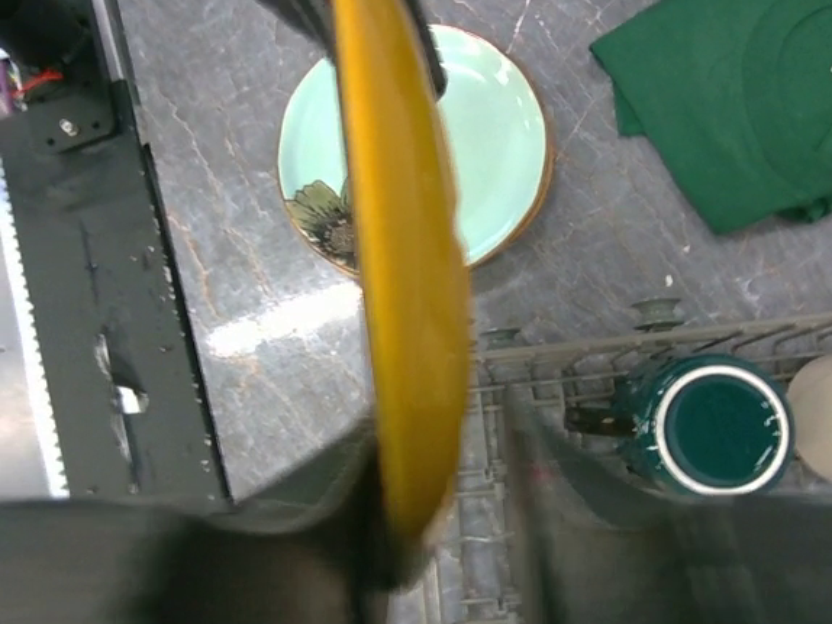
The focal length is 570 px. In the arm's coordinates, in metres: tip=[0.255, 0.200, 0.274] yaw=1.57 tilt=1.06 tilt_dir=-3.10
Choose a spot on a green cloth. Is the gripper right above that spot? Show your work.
Green cloth: pixel (722, 76)
Going straight down, the gripper lands at: (454, 401)
Gap right in the image ~ 0.176 m
Gap up in the image ~ 0.241 m
Image right, in the arm's axes = (cos(yaw), sin(yaw)) = (cos(1.57), sin(1.57)) = (0.001, 1.000)
Image up, in the arm's axes = (-sin(yaw), cos(yaw)) = (-1.000, 0.001)
Move = gap right * image right + gap up * image up = 0.176 * (0.001, 1.000) + 0.241 * (-1.000, 0.001) = (-0.241, 0.176) m
Goal = tip + move = (0.255, 0.200) + (-0.241, 0.176) = (0.014, 0.376) m
Distance to move = sqrt((-0.241)**2 + 0.176**2) = 0.298 m
Lined up (within 0.02 m)? 0.298 >= 0.02, so no
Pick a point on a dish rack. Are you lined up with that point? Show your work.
Dish rack: pixel (458, 621)
Going straight down, the gripper lands at: (454, 401)
Gap right in the image ~ -0.018 m
Gap up in the image ~ -0.135 m
Image right, in the arm's axes = (cos(yaw), sin(yaw)) = (cos(1.57), sin(1.57)) = (0.001, 1.000)
Image up, in the arm's axes = (-sin(yaw), cos(yaw)) = (-1.000, 0.001)
Move = gap right * image right + gap up * image up = -0.018 * (0.001, 1.000) + (-0.135) * (-1.000, 0.001) = (0.135, -0.018) m
Goal = tip + move = (0.255, 0.200) + (0.135, -0.018) = (0.390, 0.182) m
Distance to move = sqrt(0.135**2 + (-0.018)**2) = 0.136 m
Lined up (within 0.02 m)? 0.136 >= 0.02, so no
